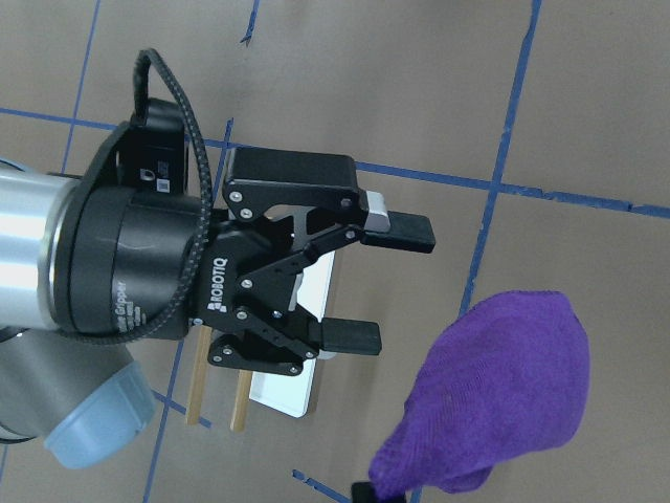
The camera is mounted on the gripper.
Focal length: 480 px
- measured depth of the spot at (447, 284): 54.2 centimetres
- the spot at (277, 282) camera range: 25.1 centimetres
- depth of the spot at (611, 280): 46.2 centimetres
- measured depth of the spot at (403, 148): 58.2 centimetres
